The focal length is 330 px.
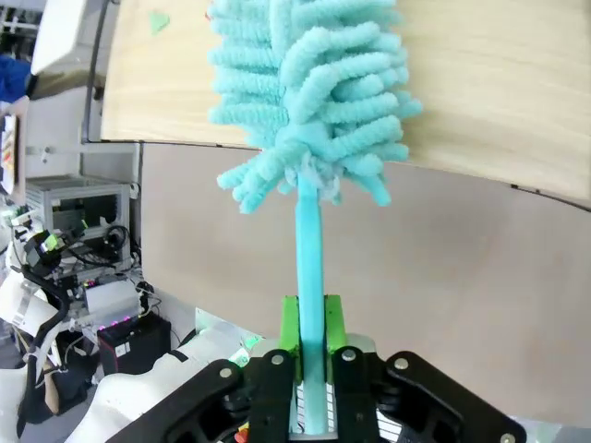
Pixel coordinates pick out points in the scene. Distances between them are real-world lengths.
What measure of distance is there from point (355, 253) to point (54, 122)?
3766 mm

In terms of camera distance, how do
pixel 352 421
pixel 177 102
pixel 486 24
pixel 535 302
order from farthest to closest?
pixel 535 302, pixel 177 102, pixel 486 24, pixel 352 421

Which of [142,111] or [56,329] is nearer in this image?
[142,111]

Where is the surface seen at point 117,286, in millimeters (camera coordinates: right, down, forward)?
(-1311, 428, 2173)

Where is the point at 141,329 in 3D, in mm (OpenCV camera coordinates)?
(-1064, 693, 2045)

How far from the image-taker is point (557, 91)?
0.387 feet

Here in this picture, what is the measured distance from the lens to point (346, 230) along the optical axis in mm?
544

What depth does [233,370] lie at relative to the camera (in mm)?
103

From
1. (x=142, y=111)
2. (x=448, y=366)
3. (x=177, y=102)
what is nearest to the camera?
(x=177, y=102)

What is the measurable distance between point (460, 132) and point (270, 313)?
22.09 inches

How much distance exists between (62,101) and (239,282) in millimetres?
3474

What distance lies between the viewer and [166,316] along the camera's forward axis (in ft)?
7.426

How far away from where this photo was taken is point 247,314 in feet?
2.221

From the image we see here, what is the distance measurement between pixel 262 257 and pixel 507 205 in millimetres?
441

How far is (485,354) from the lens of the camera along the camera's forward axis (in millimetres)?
456

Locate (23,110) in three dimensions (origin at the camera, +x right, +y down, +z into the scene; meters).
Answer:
(-1.470, -0.637, 1.272)

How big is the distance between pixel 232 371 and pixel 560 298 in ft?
1.693

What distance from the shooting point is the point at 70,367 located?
5.740 ft

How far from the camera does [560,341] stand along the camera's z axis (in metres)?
0.389

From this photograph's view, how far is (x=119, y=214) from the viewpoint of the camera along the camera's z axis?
2.102m

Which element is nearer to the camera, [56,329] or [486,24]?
[486,24]

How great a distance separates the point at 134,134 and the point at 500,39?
0.281 meters

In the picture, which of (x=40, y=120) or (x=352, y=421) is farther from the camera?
(x=40, y=120)
